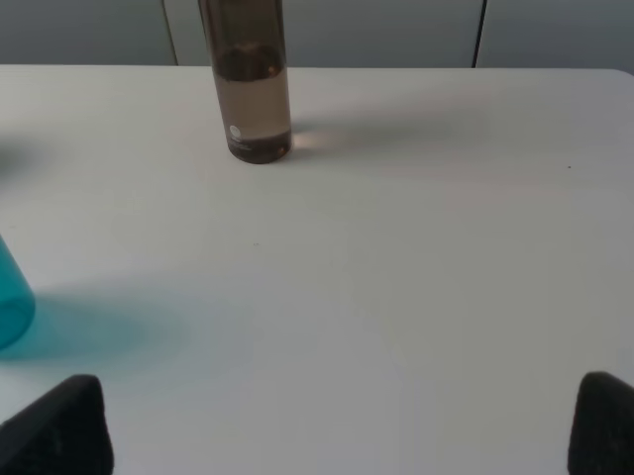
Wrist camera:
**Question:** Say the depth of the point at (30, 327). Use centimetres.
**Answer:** 39.1 cm.

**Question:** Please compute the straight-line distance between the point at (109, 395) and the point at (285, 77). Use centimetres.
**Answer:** 27.8 cm.

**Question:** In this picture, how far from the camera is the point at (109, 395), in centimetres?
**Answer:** 35.5 cm.

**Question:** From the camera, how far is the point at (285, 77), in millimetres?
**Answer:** 491 mm.

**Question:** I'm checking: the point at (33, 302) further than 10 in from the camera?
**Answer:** Yes.

